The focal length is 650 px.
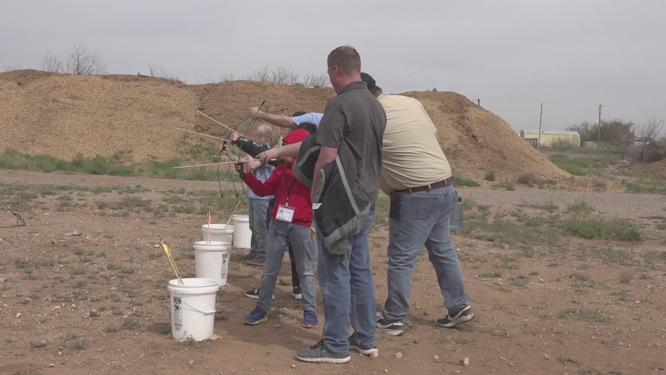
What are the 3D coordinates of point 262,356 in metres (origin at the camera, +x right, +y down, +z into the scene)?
(-0.46, 1.10, 4.21)

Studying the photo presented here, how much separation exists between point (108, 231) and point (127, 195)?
3.70 metres

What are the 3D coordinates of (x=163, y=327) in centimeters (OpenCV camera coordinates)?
(-123, 102, 471)

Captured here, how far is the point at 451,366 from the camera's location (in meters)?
4.20

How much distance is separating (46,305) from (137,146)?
2101 centimetres

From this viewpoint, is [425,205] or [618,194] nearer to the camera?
[425,205]

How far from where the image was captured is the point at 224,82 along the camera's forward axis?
3158 cm

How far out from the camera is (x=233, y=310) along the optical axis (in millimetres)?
5352

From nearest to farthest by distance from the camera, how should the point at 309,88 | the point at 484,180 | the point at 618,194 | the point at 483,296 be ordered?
the point at 483,296 → the point at 618,194 → the point at 484,180 → the point at 309,88

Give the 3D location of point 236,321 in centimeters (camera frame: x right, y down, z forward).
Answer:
(-75, 104, 504)

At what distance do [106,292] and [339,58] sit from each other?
3.17 meters

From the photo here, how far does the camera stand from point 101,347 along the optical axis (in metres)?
4.27

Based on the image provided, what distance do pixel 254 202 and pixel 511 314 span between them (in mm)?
2733

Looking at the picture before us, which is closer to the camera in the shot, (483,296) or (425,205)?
(425,205)

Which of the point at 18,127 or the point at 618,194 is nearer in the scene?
the point at 618,194

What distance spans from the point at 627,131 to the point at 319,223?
5442 cm

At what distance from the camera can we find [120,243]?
25.4ft

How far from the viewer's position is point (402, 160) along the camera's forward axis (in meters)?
4.50

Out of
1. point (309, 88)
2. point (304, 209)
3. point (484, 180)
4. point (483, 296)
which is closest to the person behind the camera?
point (304, 209)

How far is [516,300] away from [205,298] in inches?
121

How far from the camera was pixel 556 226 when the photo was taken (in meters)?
10.3

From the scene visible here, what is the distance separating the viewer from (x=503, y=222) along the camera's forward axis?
10523 millimetres

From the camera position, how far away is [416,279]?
6.69 meters
